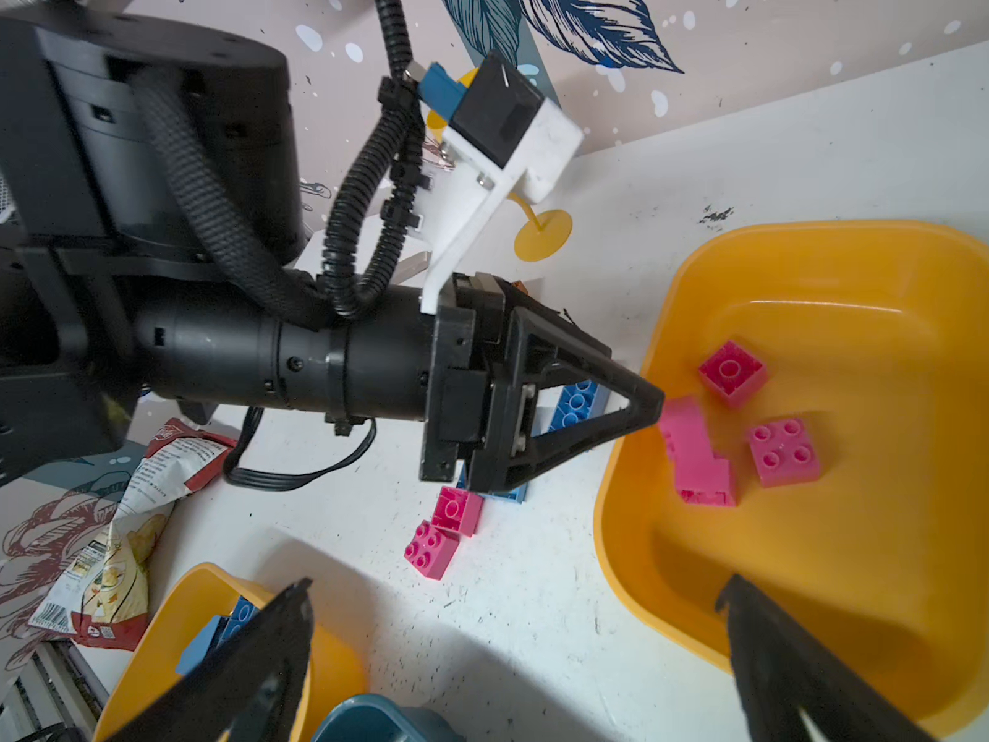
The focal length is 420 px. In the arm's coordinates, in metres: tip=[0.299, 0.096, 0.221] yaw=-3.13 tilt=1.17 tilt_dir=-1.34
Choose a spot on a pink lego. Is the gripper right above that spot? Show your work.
Pink lego: pixel (779, 441)
Going straight down, the gripper lands at: (685, 660)
Error right in the image ≈ 0.084 m
Error up in the image ≈ 0.099 m
Image right, in the arm's axes = (cos(yaw), sin(yaw)) = (cos(-3.13), sin(-3.13)) = (-1.000, -0.012)
Image up, in the arm's axes = (-sin(yaw), cos(yaw)) = (0.012, -1.000)
Move = error right * image right + error up * image up = 0.084 * (-1.000, -0.012) + 0.099 * (0.012, -1.000) = (-0.083, -0.100) m
Target = tip + move = (0.299, 0.096) + (-0.083, -0.100) = (0.216, -0.004) m
Length of the move = sqrt((-0.083)^2 + (-0.100)^2) = 0.130 m
Lined up (within 0.02 m)? 0.130 >= 0.02, so no
